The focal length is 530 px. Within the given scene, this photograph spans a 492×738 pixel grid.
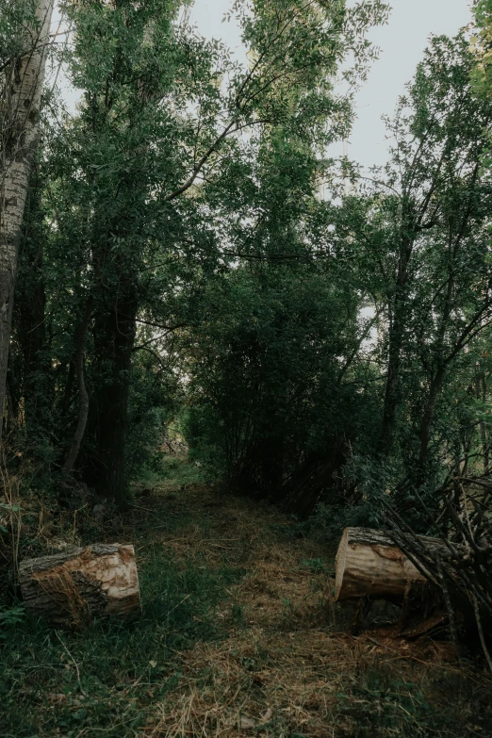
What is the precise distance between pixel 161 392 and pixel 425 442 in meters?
4.43

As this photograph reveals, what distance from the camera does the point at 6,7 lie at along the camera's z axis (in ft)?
18.5

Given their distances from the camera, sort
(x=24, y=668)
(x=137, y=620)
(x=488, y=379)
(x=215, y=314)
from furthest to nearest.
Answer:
(x=488, y=379) → (x=215, y=314) → (x=137, y=620) → (x=24, y=668)

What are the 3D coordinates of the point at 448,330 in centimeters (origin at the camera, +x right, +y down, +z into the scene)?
(322, -62, 836)

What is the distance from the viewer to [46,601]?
3871 mm

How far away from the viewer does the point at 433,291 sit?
28.9 ft

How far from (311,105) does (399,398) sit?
460 cm

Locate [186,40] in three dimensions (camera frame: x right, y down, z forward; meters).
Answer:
(-0.74, -4.08, 6.51)

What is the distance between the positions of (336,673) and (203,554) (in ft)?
9.77

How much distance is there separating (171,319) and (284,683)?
5941 millimetres

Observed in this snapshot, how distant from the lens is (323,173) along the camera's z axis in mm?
8570

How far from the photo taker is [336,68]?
7.14 metres

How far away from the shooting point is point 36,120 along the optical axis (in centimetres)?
576

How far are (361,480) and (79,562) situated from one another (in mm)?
4416

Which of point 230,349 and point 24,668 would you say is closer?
point 24,668

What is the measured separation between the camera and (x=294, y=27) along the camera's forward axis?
6.38m

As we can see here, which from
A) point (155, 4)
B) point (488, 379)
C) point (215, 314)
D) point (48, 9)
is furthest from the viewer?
point (488, 379)

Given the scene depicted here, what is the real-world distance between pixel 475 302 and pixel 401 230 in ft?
5.07

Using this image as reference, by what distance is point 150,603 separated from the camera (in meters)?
4.26

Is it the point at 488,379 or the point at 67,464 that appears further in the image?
the point at 488,379

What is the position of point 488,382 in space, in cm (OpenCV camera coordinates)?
(530, 29, 1146)

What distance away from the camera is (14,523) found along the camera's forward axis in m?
4.54

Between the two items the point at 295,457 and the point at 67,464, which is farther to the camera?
the point at 295,457
